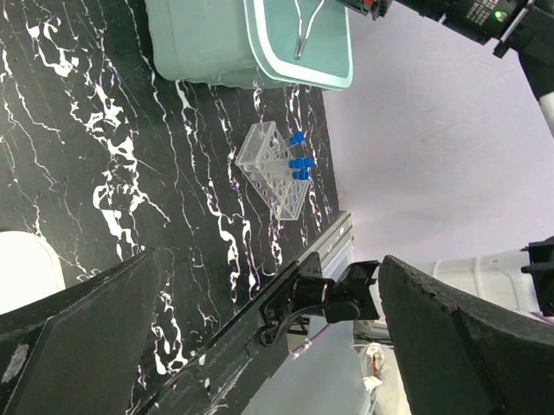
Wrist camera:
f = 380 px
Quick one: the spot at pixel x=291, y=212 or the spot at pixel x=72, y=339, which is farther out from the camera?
The spot at pixel x=291, y=212
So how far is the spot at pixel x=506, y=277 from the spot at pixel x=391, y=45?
~0.458 m
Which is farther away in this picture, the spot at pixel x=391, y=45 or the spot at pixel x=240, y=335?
The spot at pixel x=391, y=45
